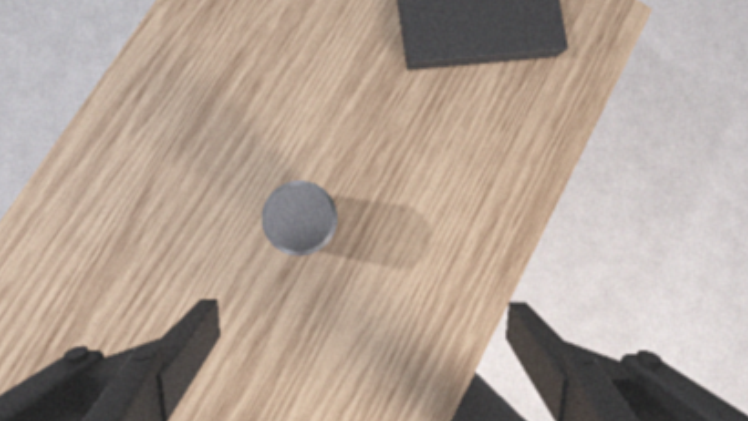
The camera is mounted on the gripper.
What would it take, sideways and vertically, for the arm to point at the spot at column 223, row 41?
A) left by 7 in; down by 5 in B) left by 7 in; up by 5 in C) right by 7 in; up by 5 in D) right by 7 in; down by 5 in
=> B
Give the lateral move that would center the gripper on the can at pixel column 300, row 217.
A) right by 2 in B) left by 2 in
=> B
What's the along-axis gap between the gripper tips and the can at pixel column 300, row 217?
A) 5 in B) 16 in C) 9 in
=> C
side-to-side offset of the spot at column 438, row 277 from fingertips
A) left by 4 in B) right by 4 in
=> B
